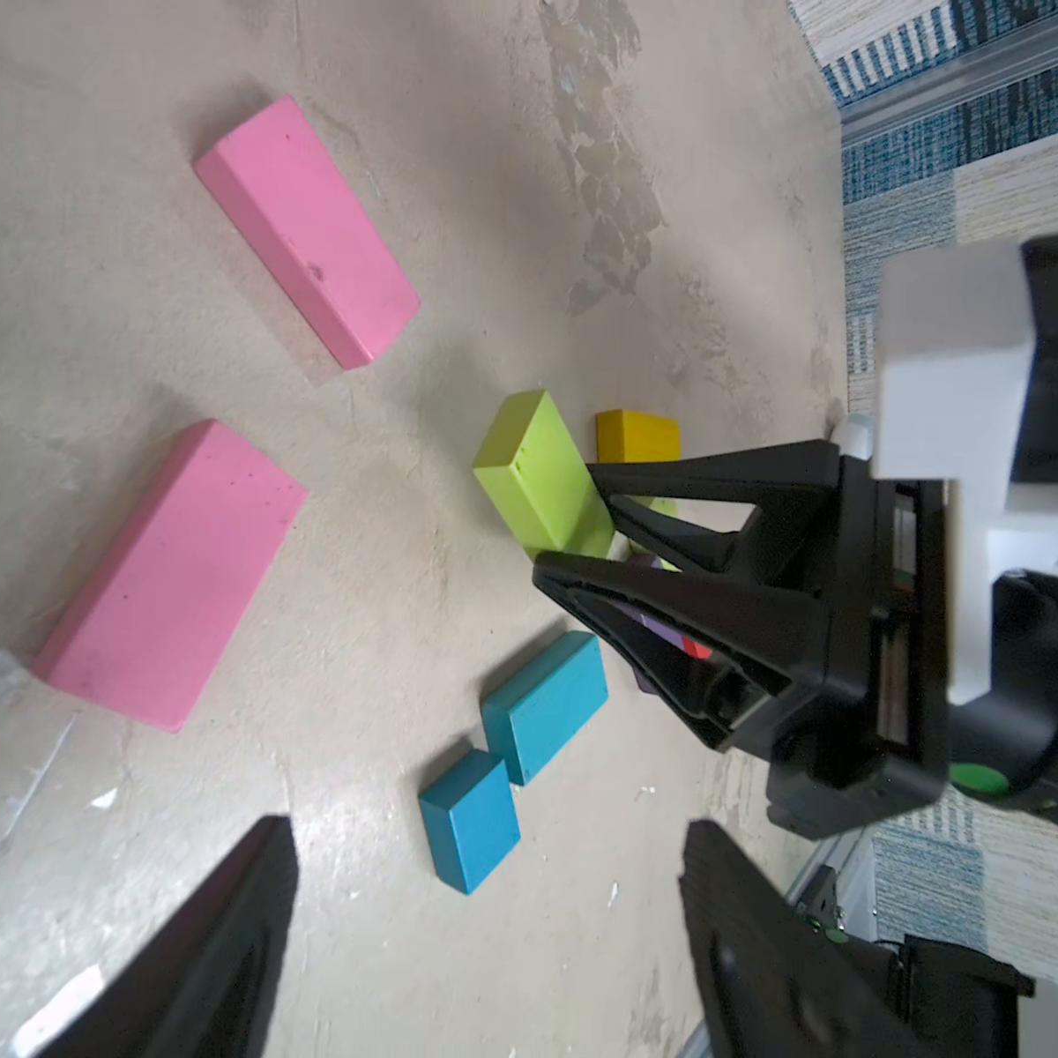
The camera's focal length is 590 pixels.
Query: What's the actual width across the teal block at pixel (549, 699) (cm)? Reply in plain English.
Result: The real-world width of the teal block at pixel (549, 699) is close to 3.3 cm.
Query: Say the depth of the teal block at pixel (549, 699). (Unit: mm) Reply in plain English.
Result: The camera is separated from the teal block at pixel (549, 699) by 217 mm.
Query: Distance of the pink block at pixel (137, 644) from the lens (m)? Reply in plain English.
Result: From the lens, the pink block at pixel (137, 644) is about 0.118 m away.
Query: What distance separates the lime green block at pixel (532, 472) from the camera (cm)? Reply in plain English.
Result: The lime green block at pixel (532, 472) is at a depth of 17.5 cm.
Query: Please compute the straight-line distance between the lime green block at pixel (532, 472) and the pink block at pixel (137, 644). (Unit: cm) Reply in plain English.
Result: The Euclidean distance from the lime green block at pixel (532, 472) to the pink block at pixel (137, 644) measures 10.6 cm.
